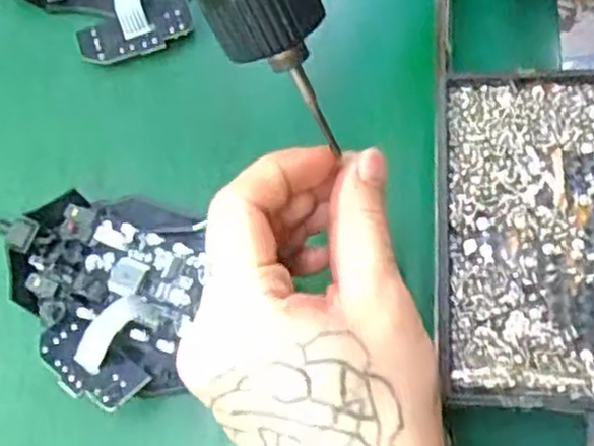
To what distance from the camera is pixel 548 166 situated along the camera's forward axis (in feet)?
0.98

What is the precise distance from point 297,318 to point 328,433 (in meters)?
0.03

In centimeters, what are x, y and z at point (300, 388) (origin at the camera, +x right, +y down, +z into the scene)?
(0.1, 4.5, 20.3)

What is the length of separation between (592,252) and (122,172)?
20.7 centimetres

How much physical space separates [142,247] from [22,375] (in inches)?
2.75

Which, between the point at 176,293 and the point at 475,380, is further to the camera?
the point at 176,293

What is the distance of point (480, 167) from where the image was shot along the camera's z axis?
302mm

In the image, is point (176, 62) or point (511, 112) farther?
point (176, 62)

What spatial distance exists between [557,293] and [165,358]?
0.517 feet

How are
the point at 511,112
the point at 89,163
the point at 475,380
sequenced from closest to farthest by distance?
the point at 475,380
the point at 511,112
the point at 89,163

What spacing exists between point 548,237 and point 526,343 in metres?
0.04

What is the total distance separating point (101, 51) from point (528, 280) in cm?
22.0

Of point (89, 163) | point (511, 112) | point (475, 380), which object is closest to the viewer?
point (475, 380)

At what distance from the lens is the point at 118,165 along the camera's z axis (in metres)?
0.34

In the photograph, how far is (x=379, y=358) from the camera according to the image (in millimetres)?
210

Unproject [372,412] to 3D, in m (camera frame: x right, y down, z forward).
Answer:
(0.021, 0.052, 0.204)

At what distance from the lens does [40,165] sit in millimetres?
342

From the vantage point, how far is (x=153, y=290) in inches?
12.14

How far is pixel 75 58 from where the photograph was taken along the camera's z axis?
0.35 meters

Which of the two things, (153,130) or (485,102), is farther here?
(153,130)

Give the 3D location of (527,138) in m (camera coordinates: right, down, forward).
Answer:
(0.097, -0.035, 0.302)

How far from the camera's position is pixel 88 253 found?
1.047ft

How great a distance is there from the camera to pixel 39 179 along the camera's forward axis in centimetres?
34.0
